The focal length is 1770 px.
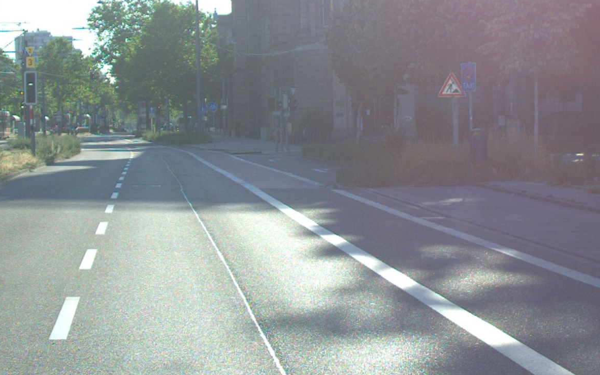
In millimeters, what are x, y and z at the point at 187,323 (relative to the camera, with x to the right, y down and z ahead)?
(-854, 1023, 13407)

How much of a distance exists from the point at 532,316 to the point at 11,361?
4556 mm

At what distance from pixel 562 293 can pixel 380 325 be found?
123 inches

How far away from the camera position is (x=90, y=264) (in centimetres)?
1897

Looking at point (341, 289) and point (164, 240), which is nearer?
point (341, 289)

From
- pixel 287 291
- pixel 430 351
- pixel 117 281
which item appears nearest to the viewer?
pixel 430 351

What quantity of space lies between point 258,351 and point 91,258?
802cm

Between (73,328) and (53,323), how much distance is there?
1.21ft

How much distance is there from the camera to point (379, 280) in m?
17.1

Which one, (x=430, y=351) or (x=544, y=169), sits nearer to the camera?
(x=430, y=351)

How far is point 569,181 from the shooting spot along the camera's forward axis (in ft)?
116

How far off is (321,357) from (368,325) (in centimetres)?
183

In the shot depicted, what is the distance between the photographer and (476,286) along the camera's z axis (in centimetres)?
1646

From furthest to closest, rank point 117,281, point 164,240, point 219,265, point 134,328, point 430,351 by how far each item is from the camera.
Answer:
point 164,240
point 219,265
point 117,281
point 134,328
point 430,351

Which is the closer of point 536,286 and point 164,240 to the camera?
point 536,286

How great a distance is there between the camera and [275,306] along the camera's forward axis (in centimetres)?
1466

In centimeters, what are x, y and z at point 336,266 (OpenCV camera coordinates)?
(38, 83, 1859)

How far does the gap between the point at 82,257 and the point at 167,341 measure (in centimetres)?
728

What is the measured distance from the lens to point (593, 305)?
14.8 meters

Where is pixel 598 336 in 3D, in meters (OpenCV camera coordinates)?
(2.15, 1.07, 12.80)

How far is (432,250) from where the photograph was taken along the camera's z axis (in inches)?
815

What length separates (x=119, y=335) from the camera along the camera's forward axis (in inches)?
499

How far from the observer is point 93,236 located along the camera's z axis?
75.8 ft
